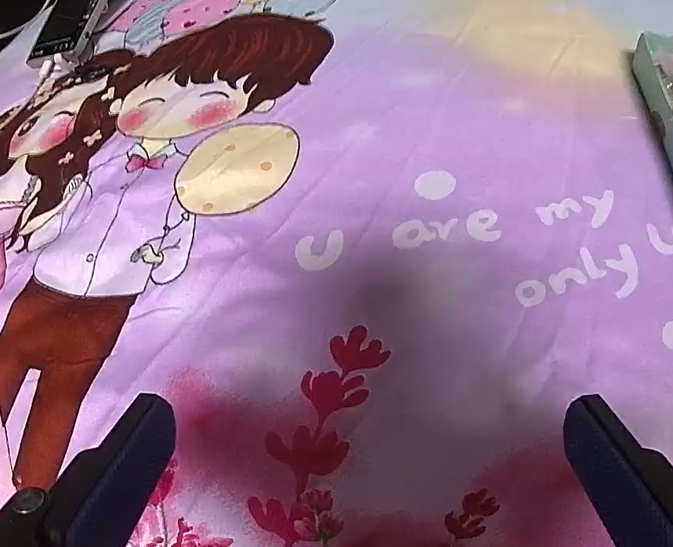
does the camera sit more than 30 centimetres from the spot at column 503, row 458

No.

distance from camera to the spot at column 577, row 30? A rough figure will do.

28 centimetres.

Which one is farther, camera-wise: the spot at column 77, row 170 or the spot at column 93, row 11?

The spot at column 93, row 11.

Determine whether the spot at column 650, row 519 or the spot at column 556, row 277 is closer to the camera.

The spot at column 650, row 519.

Say how far the spot at column 474, row 377 is from the spot at column 650, row 519. A rough figure will do.

11 centimetres.

How far is the spot at column 474, row 377 from where the picture was taken? A rough figure will do.

18 centimetres.

If you measured straight from the spot at column 577, row 30 to the spot at column 93, row 11 with a ruler, what would you get? A rough figure will do.

39 centimetres.

